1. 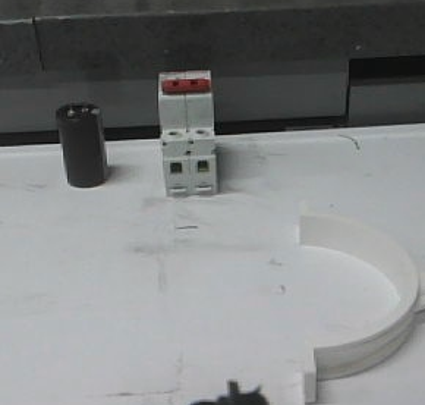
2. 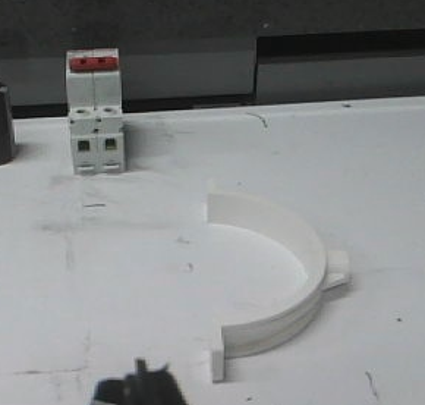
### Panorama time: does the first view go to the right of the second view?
no

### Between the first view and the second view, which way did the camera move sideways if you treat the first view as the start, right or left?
right

